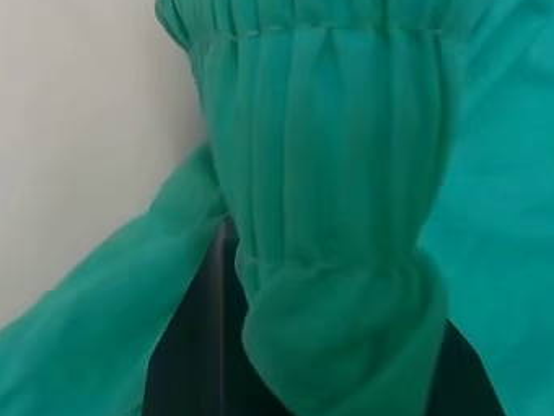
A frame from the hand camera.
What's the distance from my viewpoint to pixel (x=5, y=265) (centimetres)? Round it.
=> It's about 20 centimetres away.
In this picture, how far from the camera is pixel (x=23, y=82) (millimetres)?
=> Around 223 millimetres.
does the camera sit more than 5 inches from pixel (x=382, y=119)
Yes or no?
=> No
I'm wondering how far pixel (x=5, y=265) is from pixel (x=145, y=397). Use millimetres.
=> I'd say 152 millimetres.
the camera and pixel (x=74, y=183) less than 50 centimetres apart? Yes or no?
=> Yes
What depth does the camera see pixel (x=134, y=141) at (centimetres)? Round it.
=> About 21 centimetres from the camera.
